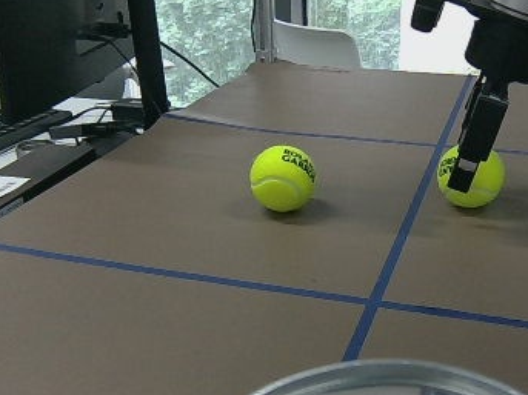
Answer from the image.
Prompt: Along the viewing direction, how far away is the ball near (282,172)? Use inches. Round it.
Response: 28 in.

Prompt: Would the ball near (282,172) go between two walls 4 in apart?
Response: Yes.

